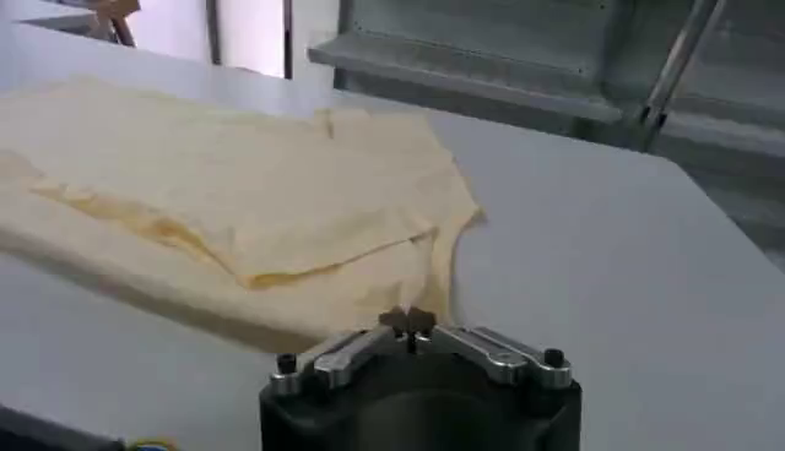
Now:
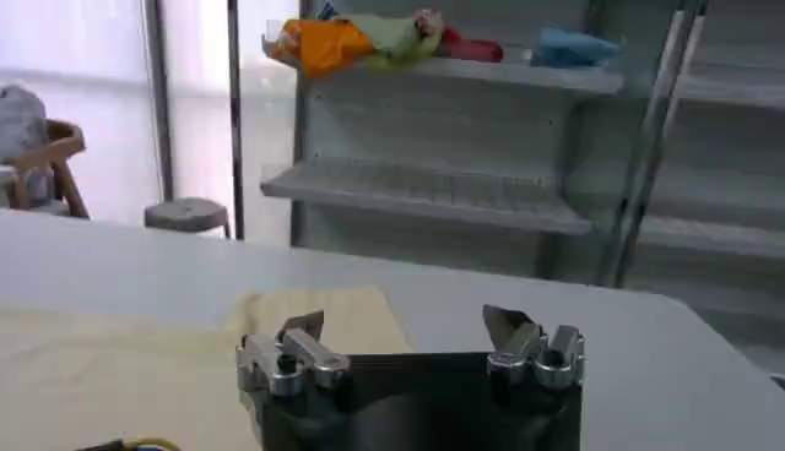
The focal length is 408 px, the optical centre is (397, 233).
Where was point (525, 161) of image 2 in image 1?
[568, 48]
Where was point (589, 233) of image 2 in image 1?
[618, 121]
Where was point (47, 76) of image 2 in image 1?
out of view
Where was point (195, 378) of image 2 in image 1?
[277, 152]
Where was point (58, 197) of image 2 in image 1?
hidden
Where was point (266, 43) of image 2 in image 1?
out of view
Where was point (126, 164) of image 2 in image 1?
[175, 29]
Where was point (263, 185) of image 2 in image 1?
[310, 50]
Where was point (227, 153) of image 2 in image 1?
[272, 23]
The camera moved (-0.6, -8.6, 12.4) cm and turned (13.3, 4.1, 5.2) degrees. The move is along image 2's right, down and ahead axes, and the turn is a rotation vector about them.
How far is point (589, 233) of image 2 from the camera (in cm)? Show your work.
Match in image 1: (618, 121)
Lens distortion: small
With the camera's turn undone = (618, 121) rotated by (-13.3, -4.1, -5.2) degrees = (568, 204)
Parallax in y = 204 − 233 = -29 px
Pixels from centre = 204 − 233 = -29 px
Depth = (focal length × move down − pixels from centre × move ahead) ÷ parallax = (408 × (-8.6) − (-29) × 12.4) ÷ (-29) = (-3508.8 − (-359.6)) ÷ (-29) = -3149.2 ÷ (-29) = 108.6 cm
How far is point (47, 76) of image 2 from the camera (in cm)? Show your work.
Match in image 1: out of view, so can't triangulate
Depth ≈ 172.0 cm
